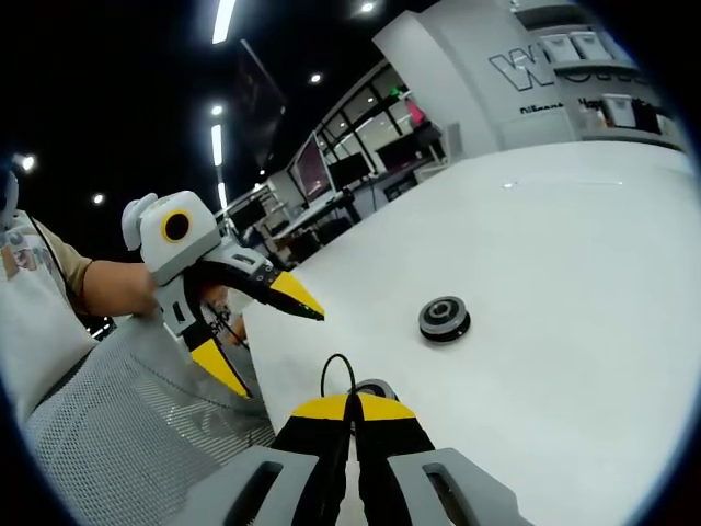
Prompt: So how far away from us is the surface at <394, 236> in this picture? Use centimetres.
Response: 46 centimeters

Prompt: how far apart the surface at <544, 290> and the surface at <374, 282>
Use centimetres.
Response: 23 centimeters

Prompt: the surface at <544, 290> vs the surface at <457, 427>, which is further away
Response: the surface at <544, 290>

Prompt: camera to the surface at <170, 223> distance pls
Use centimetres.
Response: 14 centimeters

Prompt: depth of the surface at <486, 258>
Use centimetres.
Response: 24 centimeters

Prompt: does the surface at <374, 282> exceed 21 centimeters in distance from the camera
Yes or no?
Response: yes

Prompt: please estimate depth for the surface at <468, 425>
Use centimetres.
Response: 11 centimeters

